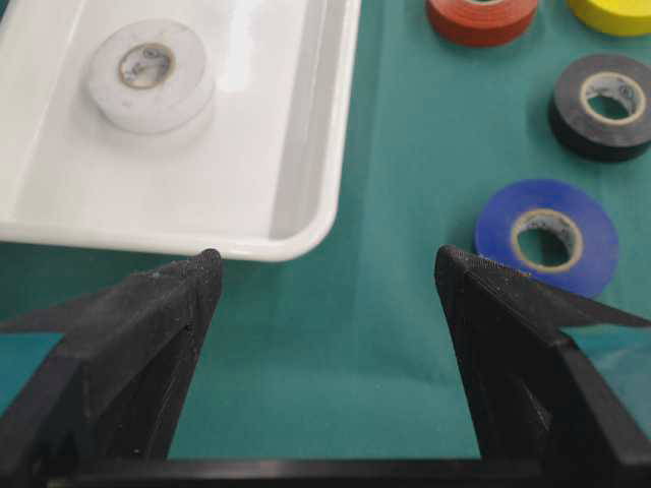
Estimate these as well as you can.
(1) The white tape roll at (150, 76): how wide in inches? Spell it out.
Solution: three inches
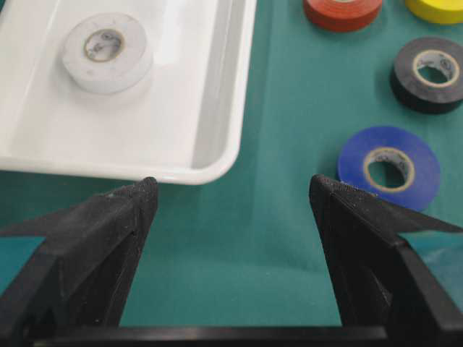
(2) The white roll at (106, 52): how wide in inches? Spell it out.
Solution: three inches
